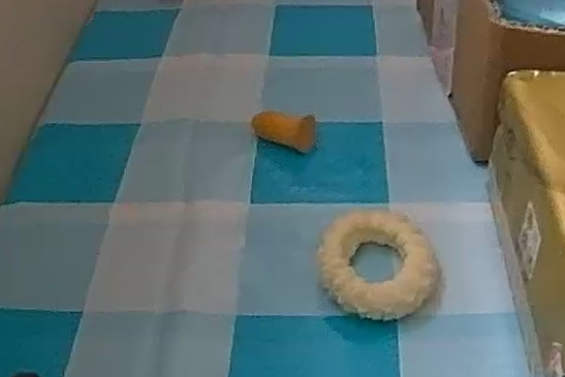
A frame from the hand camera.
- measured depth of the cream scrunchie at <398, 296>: 0.25 metres
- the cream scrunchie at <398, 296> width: 0.04 metres
